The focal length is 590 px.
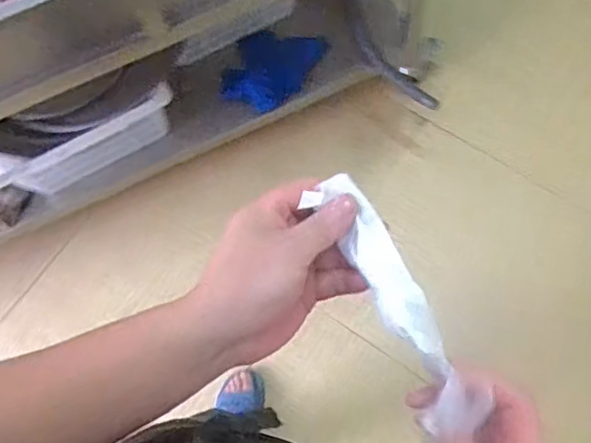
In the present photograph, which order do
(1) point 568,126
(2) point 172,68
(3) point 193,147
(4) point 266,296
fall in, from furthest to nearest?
(1) point 568,126
(3) point 193,147
(2) point 172,68
(4) point 266,296

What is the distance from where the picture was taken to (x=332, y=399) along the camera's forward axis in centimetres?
126.5

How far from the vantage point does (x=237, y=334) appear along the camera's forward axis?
34.9 centimetres

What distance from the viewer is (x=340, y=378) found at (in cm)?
127.1

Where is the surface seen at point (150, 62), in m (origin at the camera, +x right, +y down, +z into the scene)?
(-0.259, -0.286, 1.126)

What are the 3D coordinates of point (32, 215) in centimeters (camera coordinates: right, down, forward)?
(-53.6, -0.9, 127.4)

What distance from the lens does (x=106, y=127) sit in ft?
3.938

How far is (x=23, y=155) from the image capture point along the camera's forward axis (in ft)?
3.760

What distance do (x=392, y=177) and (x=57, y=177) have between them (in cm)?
73.6

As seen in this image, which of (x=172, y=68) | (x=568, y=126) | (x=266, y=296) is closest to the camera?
(x=266, y=296)

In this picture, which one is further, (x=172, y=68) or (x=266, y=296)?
(x=172, y=68)

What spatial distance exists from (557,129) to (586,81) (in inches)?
5.96

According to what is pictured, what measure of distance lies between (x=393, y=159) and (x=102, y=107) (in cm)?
65.7

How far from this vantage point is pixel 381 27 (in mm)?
1311

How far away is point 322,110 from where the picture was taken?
1.389 m

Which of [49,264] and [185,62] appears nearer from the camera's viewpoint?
[185,62]

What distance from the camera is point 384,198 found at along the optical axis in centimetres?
144.4

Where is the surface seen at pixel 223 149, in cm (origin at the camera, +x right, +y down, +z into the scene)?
(-15.8, -15.8, 135.8)

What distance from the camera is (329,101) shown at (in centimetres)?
138.2

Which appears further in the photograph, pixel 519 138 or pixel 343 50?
pixel 519 138

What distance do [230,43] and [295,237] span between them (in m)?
0.957

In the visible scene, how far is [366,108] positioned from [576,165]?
0.698 meters

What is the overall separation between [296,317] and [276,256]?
0.048 m
